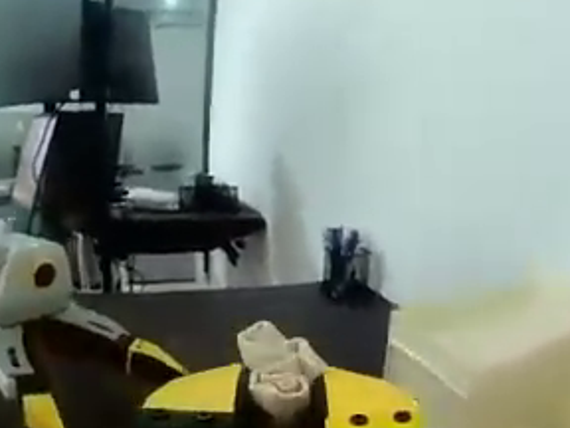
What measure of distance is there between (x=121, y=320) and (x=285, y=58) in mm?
993

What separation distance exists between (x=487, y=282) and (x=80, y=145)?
43.72 inches

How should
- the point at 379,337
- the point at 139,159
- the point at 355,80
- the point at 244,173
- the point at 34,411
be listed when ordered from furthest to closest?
the point at 139,159
the point at 244,173
the point at 355,80
the point at 379,337
the point at 34,411

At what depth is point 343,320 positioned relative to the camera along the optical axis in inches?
28.13

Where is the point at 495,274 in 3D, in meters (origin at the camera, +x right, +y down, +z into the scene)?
(0.299, 0.091, 0.542)

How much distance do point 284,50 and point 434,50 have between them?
30.66 inches

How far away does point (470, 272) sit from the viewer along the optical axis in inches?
23.41

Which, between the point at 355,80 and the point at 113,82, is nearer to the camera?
the point at 355,80

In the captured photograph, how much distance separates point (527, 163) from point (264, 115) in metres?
1.17

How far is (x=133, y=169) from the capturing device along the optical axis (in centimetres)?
260.7

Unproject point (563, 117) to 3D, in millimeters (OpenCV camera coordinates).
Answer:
(338, -109, 418)

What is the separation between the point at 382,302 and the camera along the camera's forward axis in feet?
2.60

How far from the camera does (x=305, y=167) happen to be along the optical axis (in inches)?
46.85

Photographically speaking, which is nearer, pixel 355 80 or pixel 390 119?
pixel 390 119

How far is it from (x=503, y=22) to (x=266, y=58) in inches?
45.29

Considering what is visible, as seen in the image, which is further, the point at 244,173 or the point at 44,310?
the point at 244,173

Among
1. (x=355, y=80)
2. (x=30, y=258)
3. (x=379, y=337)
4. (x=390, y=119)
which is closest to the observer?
(x=30, y=258)

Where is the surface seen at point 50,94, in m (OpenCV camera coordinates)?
(-0.425, -0.207, 0.649)

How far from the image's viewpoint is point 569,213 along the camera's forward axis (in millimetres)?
421

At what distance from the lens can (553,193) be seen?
1.453 feet

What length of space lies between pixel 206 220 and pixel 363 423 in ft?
4.68

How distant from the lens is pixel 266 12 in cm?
150.7

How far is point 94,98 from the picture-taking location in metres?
1.12
